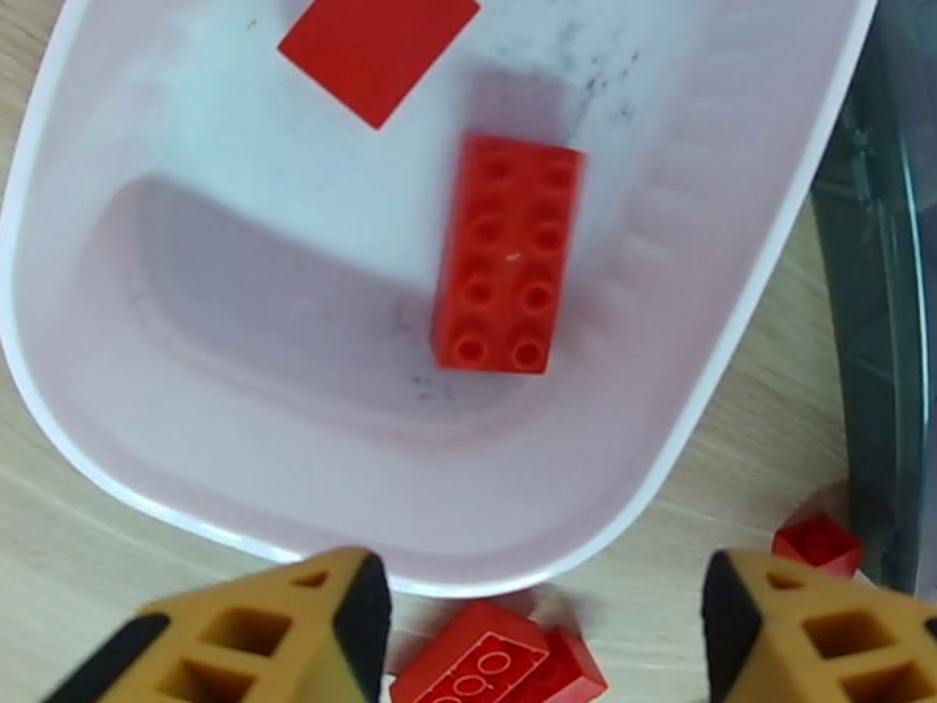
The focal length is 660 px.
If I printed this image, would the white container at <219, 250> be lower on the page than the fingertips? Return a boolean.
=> false
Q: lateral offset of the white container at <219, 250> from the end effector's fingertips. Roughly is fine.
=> 9 cm to the left
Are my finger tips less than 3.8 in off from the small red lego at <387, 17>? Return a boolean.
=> false
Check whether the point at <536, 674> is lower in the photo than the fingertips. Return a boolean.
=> true
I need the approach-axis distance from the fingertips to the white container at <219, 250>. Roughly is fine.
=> approx. 9 cm
